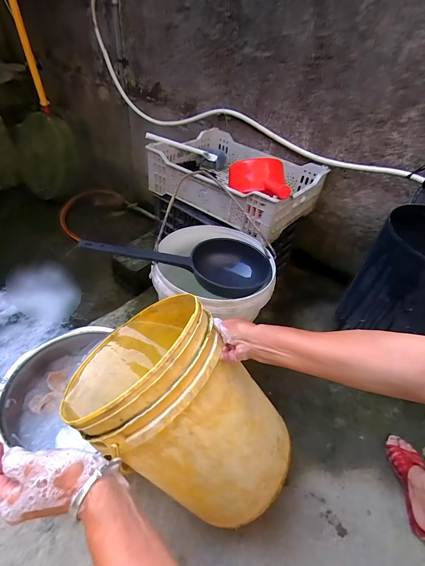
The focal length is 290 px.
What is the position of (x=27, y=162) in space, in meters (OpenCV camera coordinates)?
(-1.266, -0.830, 2.014)

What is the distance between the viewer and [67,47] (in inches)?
58.68

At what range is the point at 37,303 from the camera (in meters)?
1.265

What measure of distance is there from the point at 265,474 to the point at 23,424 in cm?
59.5

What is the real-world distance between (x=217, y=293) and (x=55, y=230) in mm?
1266

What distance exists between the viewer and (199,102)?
1.231 metres

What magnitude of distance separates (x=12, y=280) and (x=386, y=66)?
1.600 m

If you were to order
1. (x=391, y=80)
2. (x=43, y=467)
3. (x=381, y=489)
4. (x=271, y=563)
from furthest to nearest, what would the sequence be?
(x=391, y=80) → (x=381, y=489) → (x=271, y=563) → (x=43, y=467)

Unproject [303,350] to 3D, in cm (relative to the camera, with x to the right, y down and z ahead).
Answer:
(12.3, 9.2, 40.0)

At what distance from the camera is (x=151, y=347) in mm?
690

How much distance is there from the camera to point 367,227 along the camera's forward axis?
3.642 ft

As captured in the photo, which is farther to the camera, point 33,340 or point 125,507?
point 33,340

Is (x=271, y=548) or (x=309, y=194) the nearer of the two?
(x=271, y=548)

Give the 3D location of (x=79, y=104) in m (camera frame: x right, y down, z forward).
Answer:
(-0.745, -1.000, 1.644)

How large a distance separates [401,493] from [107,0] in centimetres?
195.0

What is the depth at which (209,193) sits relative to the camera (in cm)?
95.0

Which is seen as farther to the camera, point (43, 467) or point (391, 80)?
point (391, 80)

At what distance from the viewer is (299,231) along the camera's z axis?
1.218 meters

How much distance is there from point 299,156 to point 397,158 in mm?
320

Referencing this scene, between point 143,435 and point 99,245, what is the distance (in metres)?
0.407

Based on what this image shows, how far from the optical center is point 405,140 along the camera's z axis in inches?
35.54

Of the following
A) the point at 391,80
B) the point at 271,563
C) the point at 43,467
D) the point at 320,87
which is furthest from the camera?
the point at 320,87

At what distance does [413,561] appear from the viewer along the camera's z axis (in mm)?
635
